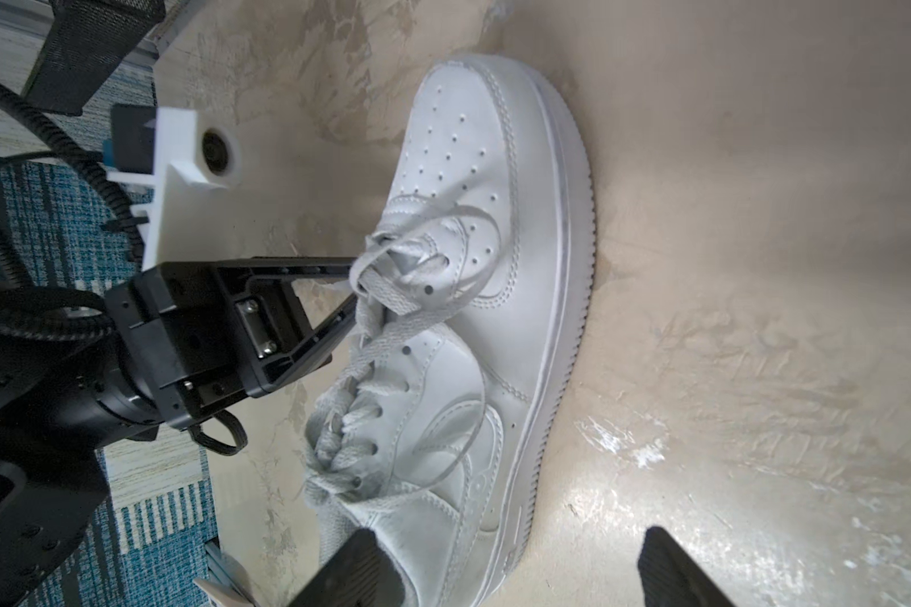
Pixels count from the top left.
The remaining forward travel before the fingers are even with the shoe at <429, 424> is 2.7 in.
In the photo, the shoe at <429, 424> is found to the left of the gripper.
